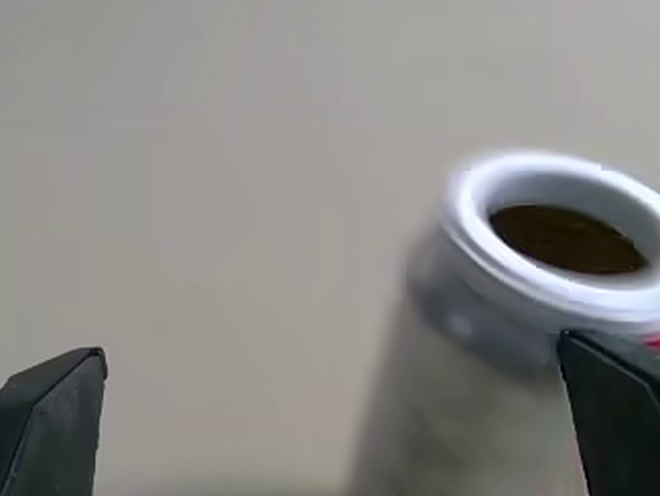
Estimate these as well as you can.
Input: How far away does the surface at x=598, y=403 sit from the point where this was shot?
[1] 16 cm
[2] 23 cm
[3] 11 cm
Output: 3
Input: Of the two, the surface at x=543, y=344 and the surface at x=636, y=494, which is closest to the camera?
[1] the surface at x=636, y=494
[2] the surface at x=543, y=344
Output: 1
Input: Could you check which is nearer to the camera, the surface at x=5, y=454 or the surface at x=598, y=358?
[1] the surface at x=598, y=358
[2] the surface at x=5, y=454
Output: 2
